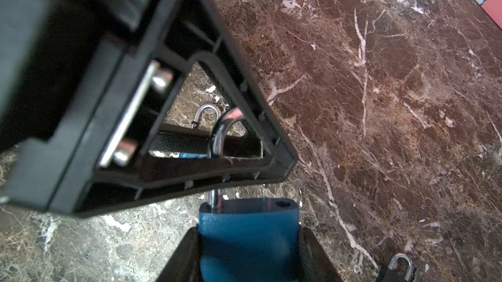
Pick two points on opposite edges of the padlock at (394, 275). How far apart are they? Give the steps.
Physical span ≈ 3.8 cm
Edge pixels: (379, 270), (410, 281)
Span in the image = sqrt((410 - 379)^2 + (281 - 270)^2) = 33 px
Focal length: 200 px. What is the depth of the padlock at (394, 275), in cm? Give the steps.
Depth = focal length * physical span / span in the image = 200 * 3.8 / 33 = 23.0 cm
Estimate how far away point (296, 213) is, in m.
0.088
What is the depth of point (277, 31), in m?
0.272
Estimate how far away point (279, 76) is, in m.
0.263
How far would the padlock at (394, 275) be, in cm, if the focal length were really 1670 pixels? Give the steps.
Depth = focal length * physical span / span in the image = 1670 * 3.8 / 33 = 192.3 cm
